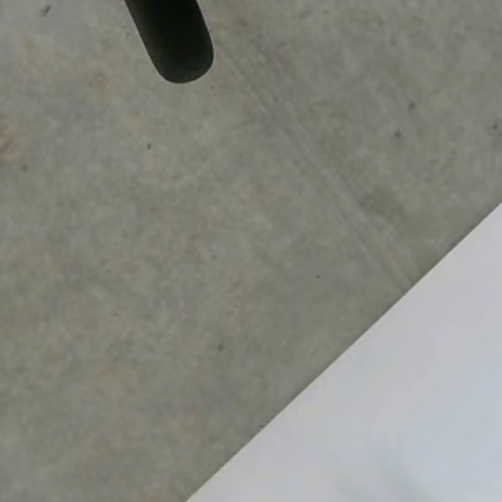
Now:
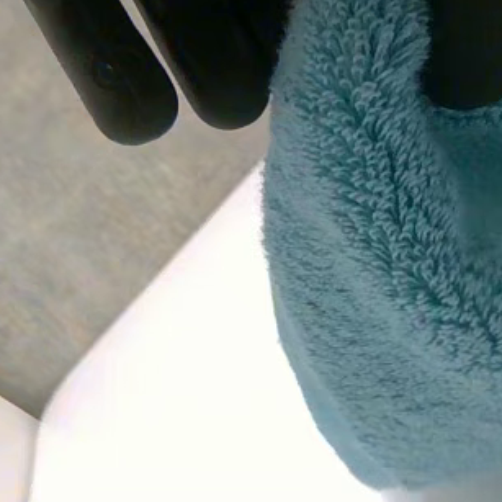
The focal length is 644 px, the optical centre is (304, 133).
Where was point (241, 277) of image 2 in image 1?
out of view
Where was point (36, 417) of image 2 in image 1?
out of view
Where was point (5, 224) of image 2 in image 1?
[13, 471]
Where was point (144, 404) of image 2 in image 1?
out of view
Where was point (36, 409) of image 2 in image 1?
out of view
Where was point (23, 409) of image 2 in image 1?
out of view
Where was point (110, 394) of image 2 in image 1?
out of view
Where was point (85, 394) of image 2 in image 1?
out of view
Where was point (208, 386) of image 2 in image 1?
out of view
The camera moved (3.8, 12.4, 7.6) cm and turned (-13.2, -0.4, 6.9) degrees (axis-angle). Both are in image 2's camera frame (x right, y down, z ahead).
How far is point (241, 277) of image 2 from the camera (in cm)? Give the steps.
Same point in image 1: out of view, so can't triangulate
Depth ~ 54.1 cm
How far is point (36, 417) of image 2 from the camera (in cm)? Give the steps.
Same point in image 1: out of view, so can't triangulate
Depth ~ 63.6 cm
